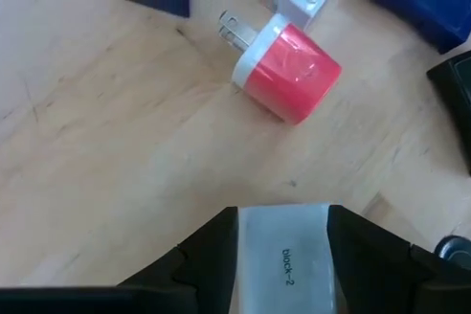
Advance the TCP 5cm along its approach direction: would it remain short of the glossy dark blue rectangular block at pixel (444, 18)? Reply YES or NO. YES
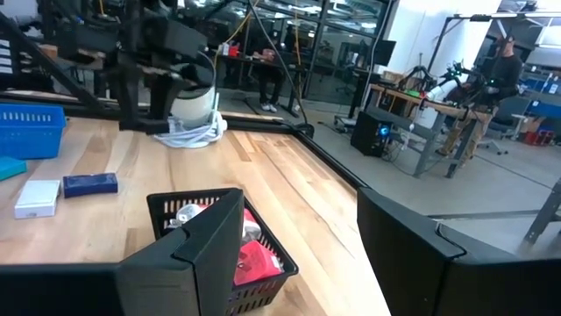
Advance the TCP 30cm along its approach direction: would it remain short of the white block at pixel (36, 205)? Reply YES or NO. NO
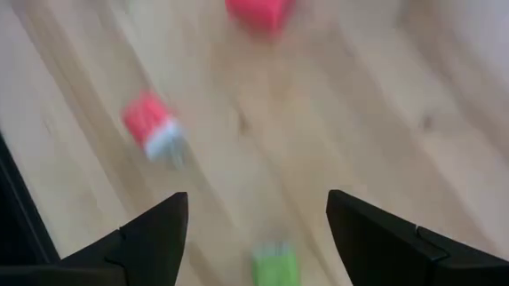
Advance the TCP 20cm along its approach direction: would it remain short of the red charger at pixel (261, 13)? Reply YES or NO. NO
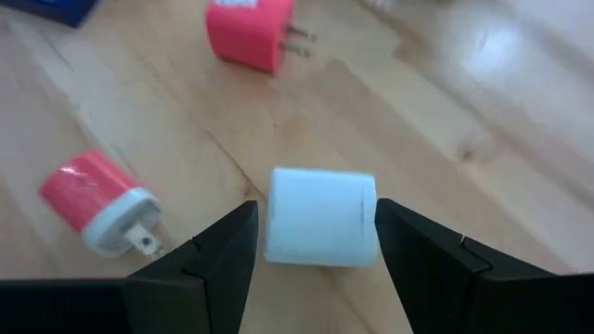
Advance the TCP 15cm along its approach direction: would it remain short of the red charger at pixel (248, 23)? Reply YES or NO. NO
